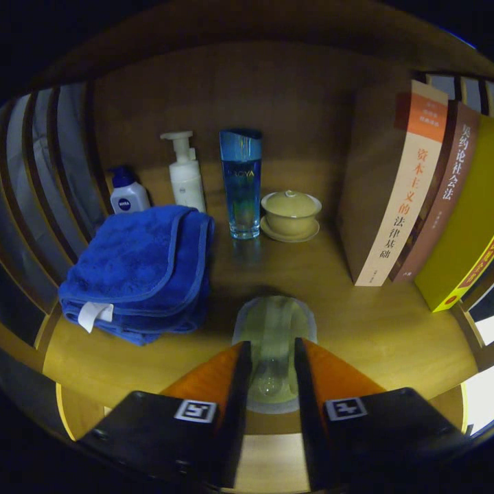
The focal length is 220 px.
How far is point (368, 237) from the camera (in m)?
0.233
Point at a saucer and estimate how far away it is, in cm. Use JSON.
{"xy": [274, 235], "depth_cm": 32.2}
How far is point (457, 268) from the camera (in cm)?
18.4
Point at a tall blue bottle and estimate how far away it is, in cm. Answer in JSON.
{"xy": [240, 139], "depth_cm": 22.2}
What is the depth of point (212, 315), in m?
0.231
